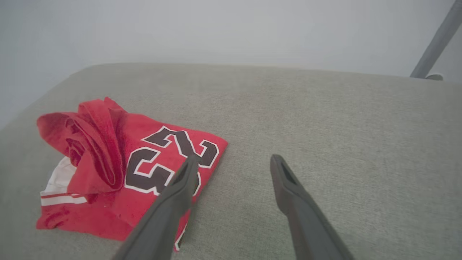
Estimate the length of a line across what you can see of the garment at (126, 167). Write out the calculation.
True size: about 14.4 cm
Endpoints: (116, 239), (135, 113)
Size in the image = sqrt((135 - 116)^2 + (239 - 113)^2) = 127 px
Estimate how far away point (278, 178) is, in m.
0.090
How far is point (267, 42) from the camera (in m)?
0.507
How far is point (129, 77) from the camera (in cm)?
43.6
